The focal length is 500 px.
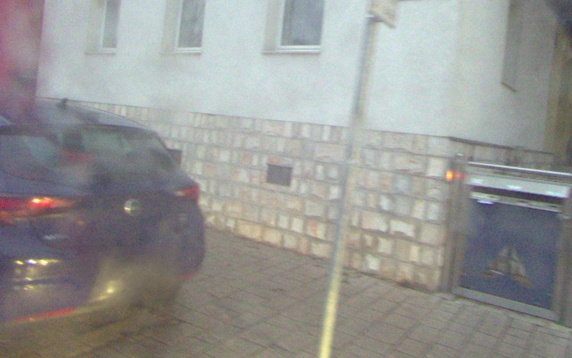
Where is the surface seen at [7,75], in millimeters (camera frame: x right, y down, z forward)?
(-5474, -1970, 9816)

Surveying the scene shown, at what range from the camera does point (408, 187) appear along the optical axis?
499 centimetres

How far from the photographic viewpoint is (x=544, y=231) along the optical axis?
4467 millimetres

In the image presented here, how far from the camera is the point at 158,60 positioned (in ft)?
23.8

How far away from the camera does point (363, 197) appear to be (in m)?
5.30

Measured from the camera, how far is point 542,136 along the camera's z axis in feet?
28.2

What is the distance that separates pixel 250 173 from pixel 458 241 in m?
2.62

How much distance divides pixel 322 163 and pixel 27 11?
7.62m

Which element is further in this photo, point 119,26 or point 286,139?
point 119,26

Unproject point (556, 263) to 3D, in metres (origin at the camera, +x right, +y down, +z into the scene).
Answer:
(2.42, 0.72, 4.40)

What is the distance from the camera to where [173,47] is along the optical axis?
736 cm

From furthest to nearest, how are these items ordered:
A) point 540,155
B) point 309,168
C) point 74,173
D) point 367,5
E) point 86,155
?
1. point 540,155
2. point 309,168
3. point 86,155
4. point 74,173
5. point 367,5

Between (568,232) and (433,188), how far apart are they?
1208 millimetres

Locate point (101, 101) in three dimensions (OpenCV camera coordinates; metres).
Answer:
(-3.01, -1.22, 8.12)

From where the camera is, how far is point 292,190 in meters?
5.85

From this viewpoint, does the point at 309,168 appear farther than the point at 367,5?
Yes

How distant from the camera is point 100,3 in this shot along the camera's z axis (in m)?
8.44

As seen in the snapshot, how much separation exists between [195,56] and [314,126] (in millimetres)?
2233

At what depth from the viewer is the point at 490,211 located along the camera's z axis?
186 inches

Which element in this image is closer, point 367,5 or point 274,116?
point 367,5

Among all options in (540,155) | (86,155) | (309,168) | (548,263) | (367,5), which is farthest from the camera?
(540,155)

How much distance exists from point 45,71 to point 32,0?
6.04ft

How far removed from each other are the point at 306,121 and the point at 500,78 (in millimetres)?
2426
